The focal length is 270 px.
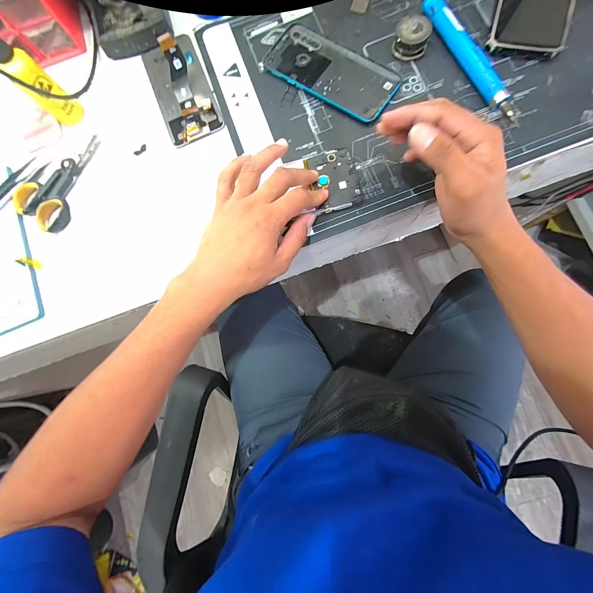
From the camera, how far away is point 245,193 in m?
0.266

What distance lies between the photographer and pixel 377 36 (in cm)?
34.5

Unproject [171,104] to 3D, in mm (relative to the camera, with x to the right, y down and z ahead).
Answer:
(-164, -252, 359)

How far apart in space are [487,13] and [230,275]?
452mm

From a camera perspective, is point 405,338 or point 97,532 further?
point 97,532

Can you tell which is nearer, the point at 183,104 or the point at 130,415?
the point at 130,415

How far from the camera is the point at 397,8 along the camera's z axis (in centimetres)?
35.0

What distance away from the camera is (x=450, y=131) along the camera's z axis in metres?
0.234

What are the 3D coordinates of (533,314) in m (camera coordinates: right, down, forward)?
(0.226, 0.017, 0.261)

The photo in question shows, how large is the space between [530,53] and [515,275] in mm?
276

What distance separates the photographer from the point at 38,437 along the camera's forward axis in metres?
0.218

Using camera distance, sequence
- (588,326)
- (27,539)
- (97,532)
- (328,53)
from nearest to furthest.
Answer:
(27,539), (588,326), (328,53), (97,532)

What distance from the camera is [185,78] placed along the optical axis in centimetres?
35.0

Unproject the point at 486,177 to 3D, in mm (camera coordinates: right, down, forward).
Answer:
(156, -97, 225)

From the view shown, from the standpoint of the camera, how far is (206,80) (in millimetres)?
362

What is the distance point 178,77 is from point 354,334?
1.681 ft

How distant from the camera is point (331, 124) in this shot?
33.5 centimetres

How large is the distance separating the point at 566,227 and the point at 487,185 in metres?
0.975

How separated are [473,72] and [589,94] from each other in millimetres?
132

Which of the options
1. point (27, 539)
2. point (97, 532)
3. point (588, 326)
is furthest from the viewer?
point (97, 532)

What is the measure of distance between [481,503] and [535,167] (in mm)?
363

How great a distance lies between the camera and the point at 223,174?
0.274 m

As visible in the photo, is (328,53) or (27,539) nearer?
(27,539)
